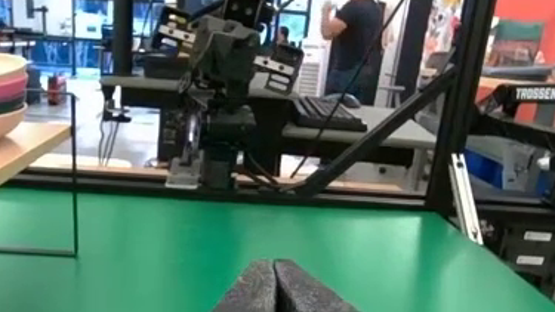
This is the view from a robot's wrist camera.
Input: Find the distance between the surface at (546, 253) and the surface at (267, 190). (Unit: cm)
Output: 50.1 centimetres
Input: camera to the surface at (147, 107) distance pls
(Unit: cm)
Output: 113.3 centimetres
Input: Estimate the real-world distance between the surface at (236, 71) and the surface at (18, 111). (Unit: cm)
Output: 25.8 centimetres
